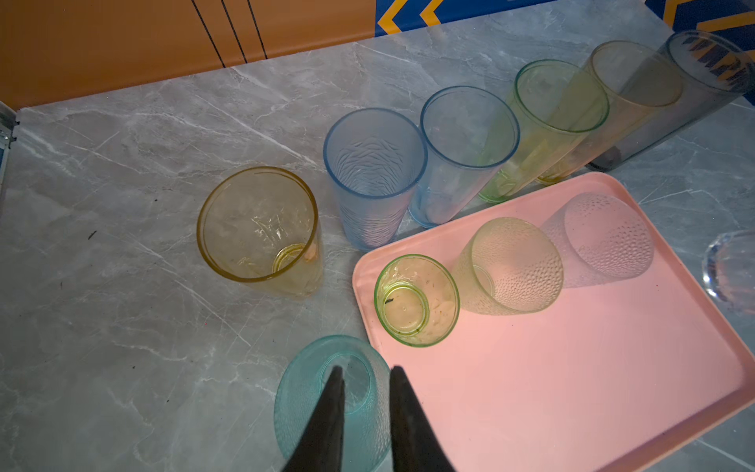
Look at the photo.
gripper advance needed to reach the teal tumbler at x=297, y=408 ... 0.04m.
tool tip to the tall yellow tumbler at x=638, y=73 along axis ... 0.25m.
the tall green tumbler at x=561, y=95 from gripper fingertips ... 0.31m.
required lateral move for the teal tumbler at x=297, y=408 ... Left.
Up/down (gripper camera) from the tool axis to the tall yellow tumbler at x=638, y=73 ... Up.
the tall yellow tumbler at x=638, y=73 side relative to gripper (left/right) ... Right.
